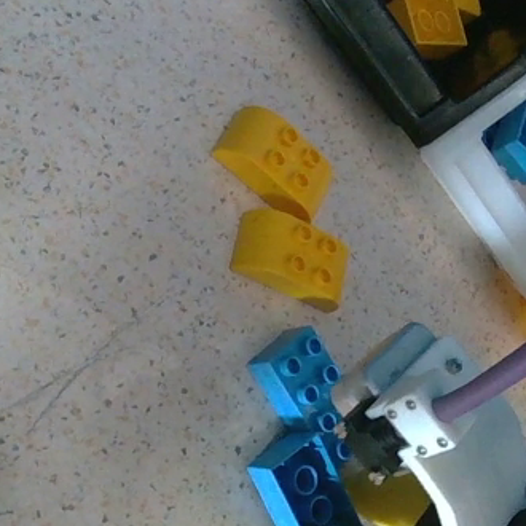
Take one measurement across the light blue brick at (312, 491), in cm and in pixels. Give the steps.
Real size ~ 3.7 cm
Endpoints: (265, 506), (342, 483)
Size in the image = sqrt((342 - 265)**2 + (506 - 483)**2) = 80 px
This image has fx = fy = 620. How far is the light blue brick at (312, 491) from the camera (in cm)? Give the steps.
Distance = focal length * real size / size in the image = 620 * 3.7 / 80 = 28.7 cm
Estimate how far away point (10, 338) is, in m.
0.243
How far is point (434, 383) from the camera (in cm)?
19.8
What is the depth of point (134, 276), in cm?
27.4
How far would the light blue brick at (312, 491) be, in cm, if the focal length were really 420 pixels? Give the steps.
Distance = focal length * real size / size in the image = 420 * 3.7 / 80 = 19.4 cm
